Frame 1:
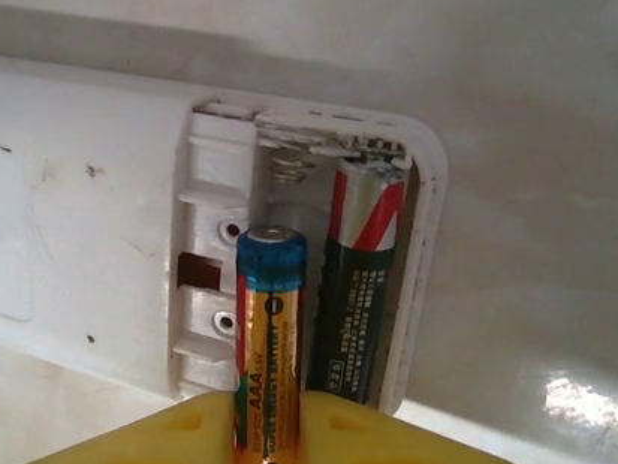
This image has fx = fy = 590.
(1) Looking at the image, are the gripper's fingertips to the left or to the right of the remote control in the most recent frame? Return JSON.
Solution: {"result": "right"}
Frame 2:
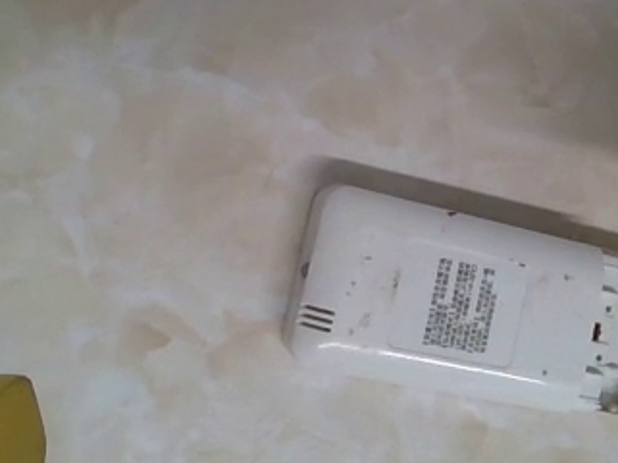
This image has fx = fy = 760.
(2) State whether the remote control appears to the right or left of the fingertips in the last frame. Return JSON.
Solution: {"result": "right"}
